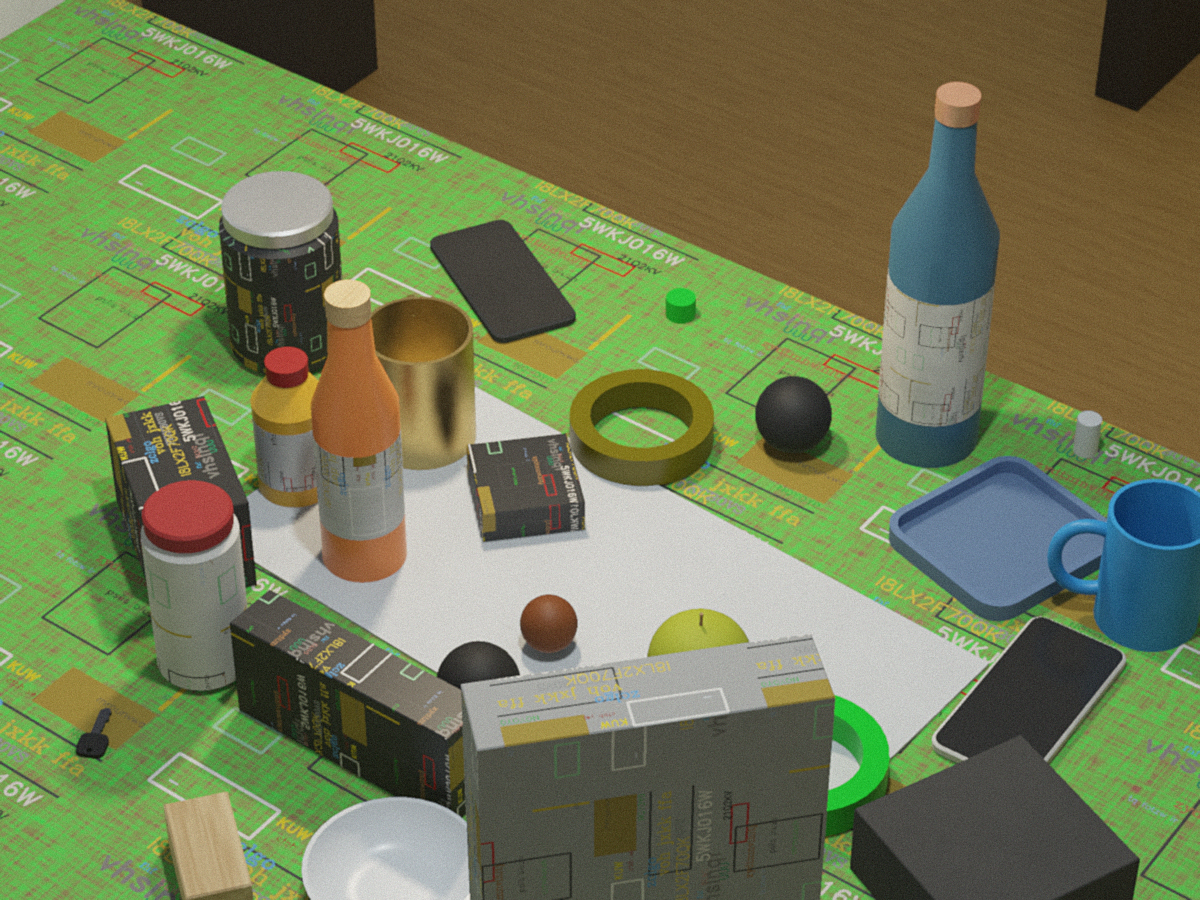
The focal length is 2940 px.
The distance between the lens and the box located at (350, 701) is 6.2 ft.
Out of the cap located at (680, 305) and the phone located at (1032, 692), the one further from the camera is the cap.
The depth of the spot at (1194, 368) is 12.0 ft.
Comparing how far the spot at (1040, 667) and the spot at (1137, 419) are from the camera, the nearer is the spot at (1040, 667).
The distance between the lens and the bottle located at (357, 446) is 6.5 ft.
